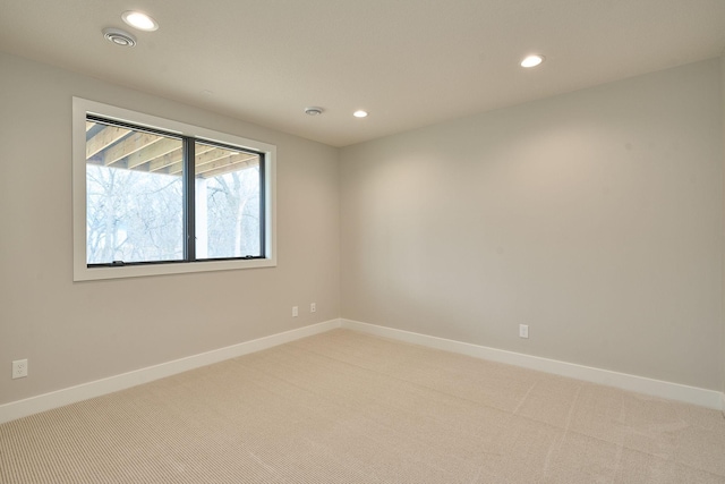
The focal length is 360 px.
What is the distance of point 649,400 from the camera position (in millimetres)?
2689

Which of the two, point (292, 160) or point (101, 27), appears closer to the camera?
point (101, 27)

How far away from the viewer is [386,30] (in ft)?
7.17

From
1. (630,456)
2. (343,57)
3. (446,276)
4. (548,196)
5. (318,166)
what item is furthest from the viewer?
(318,166)

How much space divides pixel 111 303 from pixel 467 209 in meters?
3.37

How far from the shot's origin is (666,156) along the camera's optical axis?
2.73 meters

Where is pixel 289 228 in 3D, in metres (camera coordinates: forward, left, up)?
(4.34, 0.88, 0.16)

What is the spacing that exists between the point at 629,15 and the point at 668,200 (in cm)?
143

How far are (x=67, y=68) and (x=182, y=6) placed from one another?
1384 millimetres

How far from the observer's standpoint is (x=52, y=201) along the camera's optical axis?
2.63m

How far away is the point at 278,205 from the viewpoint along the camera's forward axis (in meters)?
4.20

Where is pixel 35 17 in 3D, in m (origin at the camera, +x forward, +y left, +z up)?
(2.04, 1.85, 1.27)

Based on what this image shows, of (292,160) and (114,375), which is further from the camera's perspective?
(292,160)

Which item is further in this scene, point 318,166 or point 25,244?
point 318,166

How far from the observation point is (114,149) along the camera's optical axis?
3027 millimetres

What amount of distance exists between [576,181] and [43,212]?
13.7 feet

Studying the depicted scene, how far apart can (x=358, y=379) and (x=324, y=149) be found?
298 cm

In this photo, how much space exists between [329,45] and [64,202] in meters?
2.25

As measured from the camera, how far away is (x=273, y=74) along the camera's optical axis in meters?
2.76

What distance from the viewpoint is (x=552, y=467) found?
1927mm

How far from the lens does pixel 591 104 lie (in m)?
3.03

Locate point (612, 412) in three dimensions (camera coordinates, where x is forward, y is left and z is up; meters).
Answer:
(2.51, -1.74, -1.19)

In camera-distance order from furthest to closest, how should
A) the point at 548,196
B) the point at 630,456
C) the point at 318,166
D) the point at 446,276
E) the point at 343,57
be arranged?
the point at 318,166, the point at 446,276, the point at 548,196, the point at 343,57, the point at 630,456
